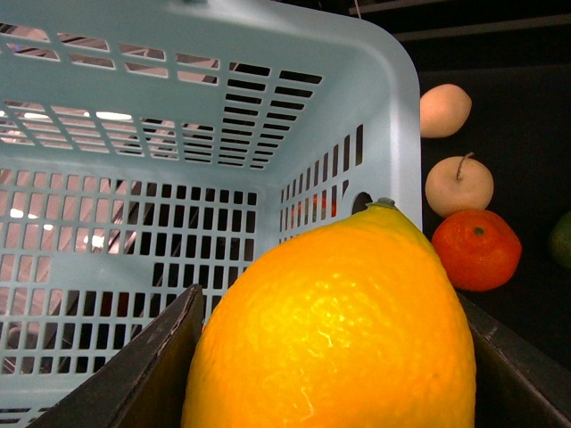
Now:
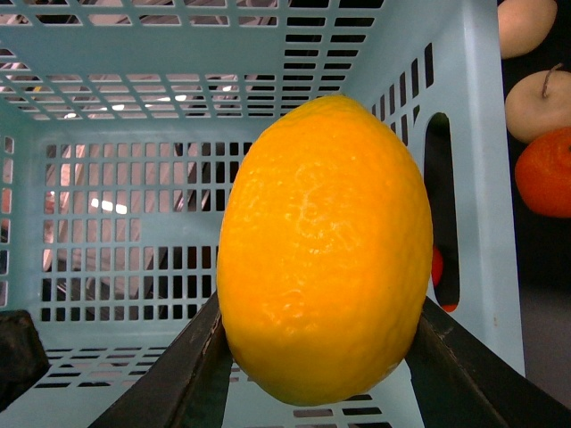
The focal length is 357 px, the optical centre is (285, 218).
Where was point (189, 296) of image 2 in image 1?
[98, 347]
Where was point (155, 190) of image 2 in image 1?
[73, 227]
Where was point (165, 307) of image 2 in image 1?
[68, 358]
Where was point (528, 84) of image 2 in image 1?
[446, 166]
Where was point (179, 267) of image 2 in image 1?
[91, 313]
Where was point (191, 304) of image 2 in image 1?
[99, 356]
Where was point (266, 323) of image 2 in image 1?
moved
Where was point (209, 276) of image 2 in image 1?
[123, 326]
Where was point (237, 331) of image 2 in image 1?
moved
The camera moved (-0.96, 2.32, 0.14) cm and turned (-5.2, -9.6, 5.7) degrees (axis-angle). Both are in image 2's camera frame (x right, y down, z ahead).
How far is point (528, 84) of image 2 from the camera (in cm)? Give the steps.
Match in image 1: (446, 166)
Lens distortion: small
Without the rotation = (446, 166) rotated by (5.2, 9.6, -5.7) degrees = (520, 105)
Shift in y = 105 - 84 = 21 px
Pixels from centre = 105 - 218 = -113 px
Depth = (focal length × move down - pixels from centre × move ahead) / shift = (357 × 2.32 - (-113) × 0.14) / 21 = (828.24 - (-15.82)) / 21 = 844.06 / 21 = 40.2 cm
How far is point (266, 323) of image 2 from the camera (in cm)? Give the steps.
Match in image 1: it moved, so can't triangulate
Estimated depth ≈ 7.0 cm
